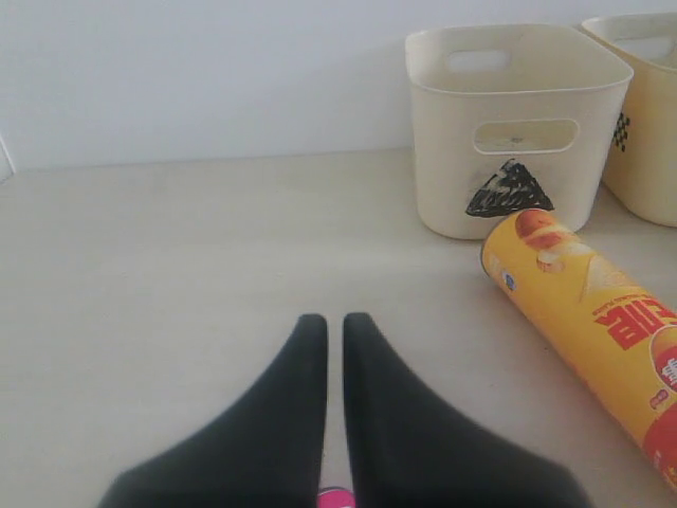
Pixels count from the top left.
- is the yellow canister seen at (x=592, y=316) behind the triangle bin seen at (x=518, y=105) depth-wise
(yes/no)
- no
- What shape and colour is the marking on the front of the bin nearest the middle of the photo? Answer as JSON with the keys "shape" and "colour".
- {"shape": "triangle", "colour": "black"}
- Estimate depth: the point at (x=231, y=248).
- approximately 514 mm
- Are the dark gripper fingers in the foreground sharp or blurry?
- The gripper fingers look blurry.
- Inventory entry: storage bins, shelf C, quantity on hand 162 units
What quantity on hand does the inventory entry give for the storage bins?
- The entry gives 162 units on hand.
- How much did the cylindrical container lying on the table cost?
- I can't tell its price from the photo.
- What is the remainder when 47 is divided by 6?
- The remainder is 5.
